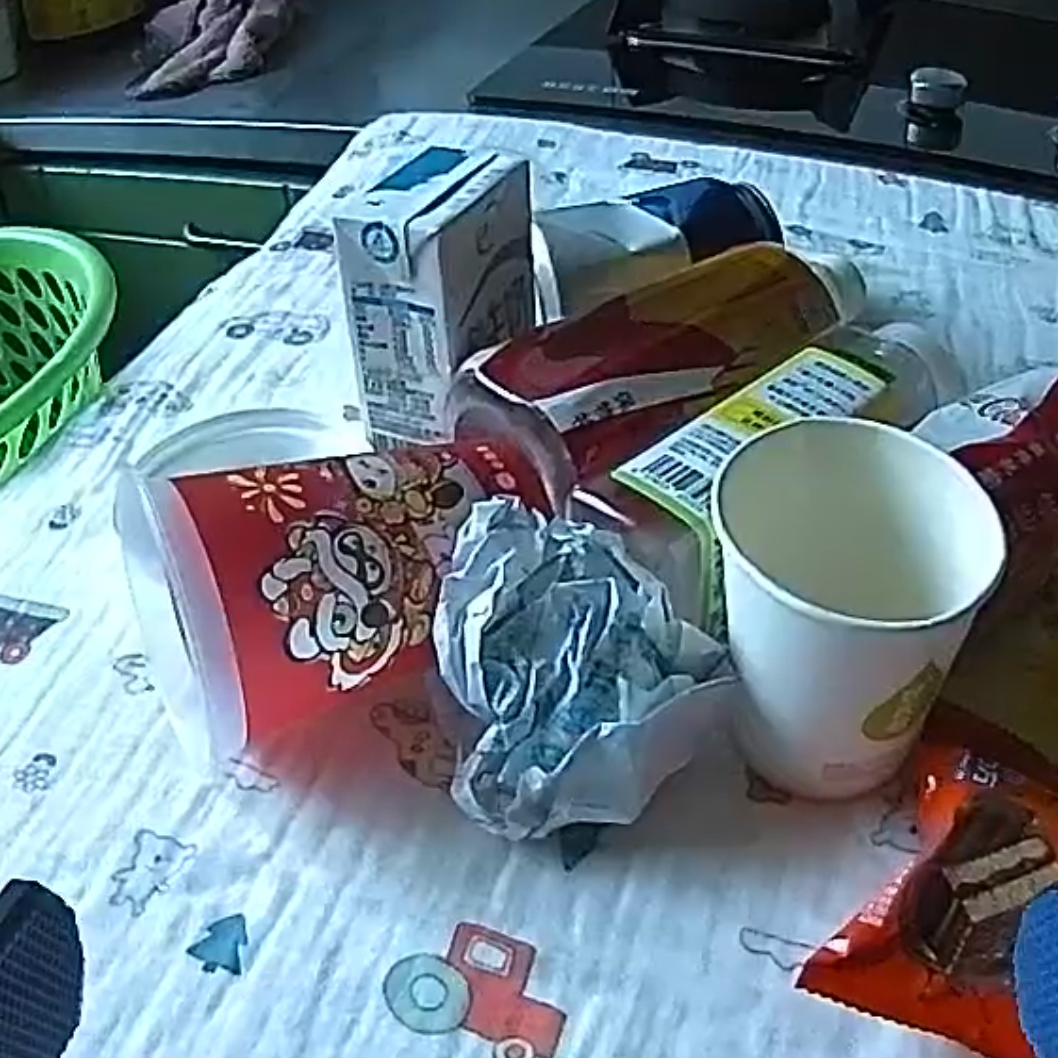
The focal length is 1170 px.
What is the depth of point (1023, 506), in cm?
31.0
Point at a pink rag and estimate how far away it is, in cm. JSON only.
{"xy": [214, 34], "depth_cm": 86.4}
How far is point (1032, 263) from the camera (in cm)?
53.2
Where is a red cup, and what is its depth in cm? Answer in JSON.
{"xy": [308, 570], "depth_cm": 29.2}
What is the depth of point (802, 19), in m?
0.806
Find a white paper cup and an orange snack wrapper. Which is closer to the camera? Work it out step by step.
White paper cup: pixel (862, 553), depth ≈ 30.3 cm
Orange snack wrapper: pixel (1009, 826), depth ≈ 24.8 cm
Compare the depths: 24.8 < 30.3
Closer to the camera: orange snack wrapper
